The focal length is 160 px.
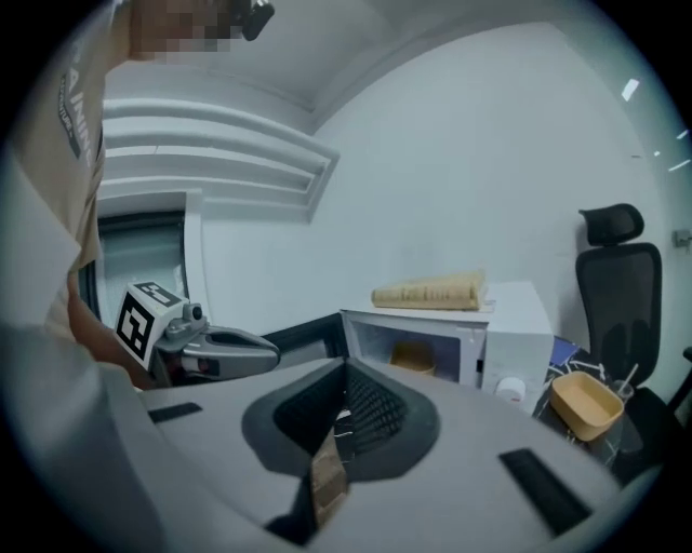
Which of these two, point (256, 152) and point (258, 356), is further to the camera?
point (256, 152)

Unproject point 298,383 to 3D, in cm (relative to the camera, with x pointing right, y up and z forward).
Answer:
(-2.5, -5.5, 7.2)

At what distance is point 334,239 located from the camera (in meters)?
1.28

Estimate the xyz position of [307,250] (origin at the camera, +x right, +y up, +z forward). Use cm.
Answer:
(-37.0, 24.0, 144.6)

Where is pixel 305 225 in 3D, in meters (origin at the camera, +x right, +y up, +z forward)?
(-0.402, 0.480, 1.461)

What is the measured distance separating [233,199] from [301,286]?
0.90 m

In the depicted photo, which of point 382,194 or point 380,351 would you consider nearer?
point 380,351

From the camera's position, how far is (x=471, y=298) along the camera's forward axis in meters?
0.21

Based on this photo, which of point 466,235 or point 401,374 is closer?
point 401,374

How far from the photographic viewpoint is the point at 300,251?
4.576 feet

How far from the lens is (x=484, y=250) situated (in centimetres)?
61.4

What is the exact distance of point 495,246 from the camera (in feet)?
1.90

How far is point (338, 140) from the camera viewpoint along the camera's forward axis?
112.4 cm

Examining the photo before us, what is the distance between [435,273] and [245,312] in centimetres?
123.8

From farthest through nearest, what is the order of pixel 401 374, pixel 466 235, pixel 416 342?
pixel 466 235, pixel 416 342, pixel 401 374

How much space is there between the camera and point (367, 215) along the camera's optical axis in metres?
1.04

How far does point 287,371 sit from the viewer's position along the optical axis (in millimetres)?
87

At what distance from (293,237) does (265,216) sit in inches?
11.54

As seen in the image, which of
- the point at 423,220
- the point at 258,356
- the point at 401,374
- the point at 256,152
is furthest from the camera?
the point at 256,152

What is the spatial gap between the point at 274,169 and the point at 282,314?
1.23m

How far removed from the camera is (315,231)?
145.8 cm

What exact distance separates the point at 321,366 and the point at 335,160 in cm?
148.2

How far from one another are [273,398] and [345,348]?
15.97 inches
